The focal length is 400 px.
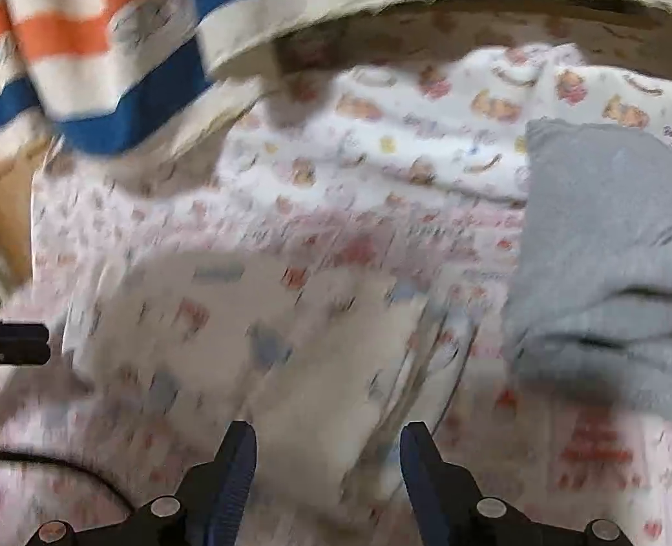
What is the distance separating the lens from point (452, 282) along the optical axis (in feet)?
0.91

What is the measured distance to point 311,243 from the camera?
0.36 metres

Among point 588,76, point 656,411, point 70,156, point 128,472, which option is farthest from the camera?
point 70,156

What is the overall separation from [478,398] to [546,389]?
0.04m

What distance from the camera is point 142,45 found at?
0.31 m

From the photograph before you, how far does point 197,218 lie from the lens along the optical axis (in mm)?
511

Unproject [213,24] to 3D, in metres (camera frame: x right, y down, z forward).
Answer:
(-0.095, -0.205, 0.265)

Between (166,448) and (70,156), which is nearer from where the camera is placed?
(166,448)

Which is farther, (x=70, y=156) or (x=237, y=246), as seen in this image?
(x=70, y=156)

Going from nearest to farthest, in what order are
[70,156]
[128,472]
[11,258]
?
[128,472], [70,156], [11,258]

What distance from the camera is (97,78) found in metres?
0.36

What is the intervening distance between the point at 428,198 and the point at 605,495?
1.049ft

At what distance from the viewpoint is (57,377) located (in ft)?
0.89

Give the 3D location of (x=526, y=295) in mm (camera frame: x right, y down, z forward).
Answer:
(93, 9, 178)

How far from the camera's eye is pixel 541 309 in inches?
6.47

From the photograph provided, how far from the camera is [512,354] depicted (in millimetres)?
184

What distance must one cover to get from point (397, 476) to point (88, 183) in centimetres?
63.6

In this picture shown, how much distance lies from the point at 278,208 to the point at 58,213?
0.49 meters

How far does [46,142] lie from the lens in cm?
77.8

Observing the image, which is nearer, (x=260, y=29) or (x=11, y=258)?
(x=260, y=29)

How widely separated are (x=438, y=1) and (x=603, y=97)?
0.21 metres

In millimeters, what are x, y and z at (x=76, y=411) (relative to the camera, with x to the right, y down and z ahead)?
(-190, 94, 232)

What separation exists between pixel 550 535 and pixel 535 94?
346 mm
